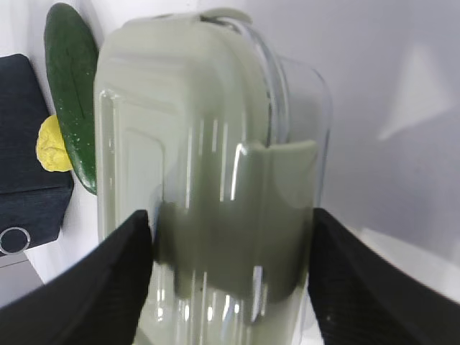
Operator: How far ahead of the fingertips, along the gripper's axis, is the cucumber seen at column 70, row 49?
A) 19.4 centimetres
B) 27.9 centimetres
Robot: A) 19.4 centimetres
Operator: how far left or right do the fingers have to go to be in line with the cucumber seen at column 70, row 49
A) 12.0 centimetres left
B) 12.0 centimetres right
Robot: A) 12.0 centimetres left
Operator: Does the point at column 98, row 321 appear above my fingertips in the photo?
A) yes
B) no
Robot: B) no
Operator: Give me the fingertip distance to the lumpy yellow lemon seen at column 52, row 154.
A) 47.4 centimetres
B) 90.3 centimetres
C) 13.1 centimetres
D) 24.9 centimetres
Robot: D) 24.9 centimetres
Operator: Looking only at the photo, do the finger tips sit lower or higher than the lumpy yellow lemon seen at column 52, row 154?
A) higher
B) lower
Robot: B) lower
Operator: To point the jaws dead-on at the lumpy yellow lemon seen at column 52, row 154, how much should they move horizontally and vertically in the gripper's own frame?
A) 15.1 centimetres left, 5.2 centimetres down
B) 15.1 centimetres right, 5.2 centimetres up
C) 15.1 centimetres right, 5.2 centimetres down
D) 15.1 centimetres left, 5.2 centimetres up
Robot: A) 15.1 centimetres left, 5.2 centimetres down
